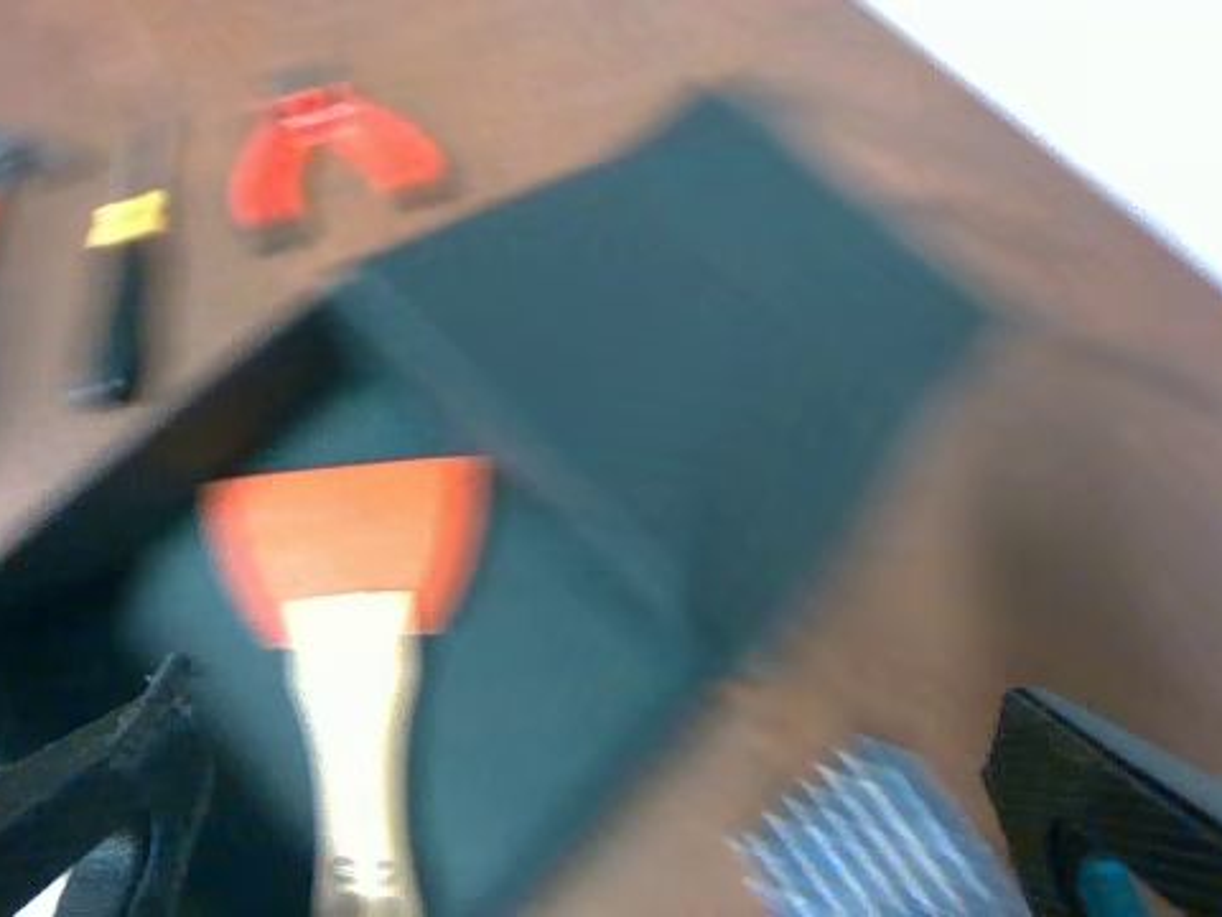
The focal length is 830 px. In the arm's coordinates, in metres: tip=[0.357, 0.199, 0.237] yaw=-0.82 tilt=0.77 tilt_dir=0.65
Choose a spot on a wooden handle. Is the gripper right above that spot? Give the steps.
Wooden handle: pixel (357, 653)
Going straight down, the gripper lands at: (531, 750)
Error right in the image: about -0.071 m
Error up in the image: about 0.036 m
Image right, in the arm's axes = (cos(yaw), sin(yaw)) = (cos(-0.82), sin(-0.82)) = (0.682, -0.731)
Image up, in the arm's axes = (-sin(yaw), cos(yaw)) = (0.731, 0.682)
Move = error right * image right + error up * image up = -0.071 * (0.682, -0.731) + 0.036 * (0.731, 0.682) = (-0.022, 0.076) m
Goal = tip + move = (0.357, 0.199) + (-0.022, 0.076) = (0.335, 0.275) m
Length of the move = sqrt((-0.022)^2 + 0.076^2) = 0.079 m
Lined up (within 0.02 m)? 0.079 >= 0.02, so no
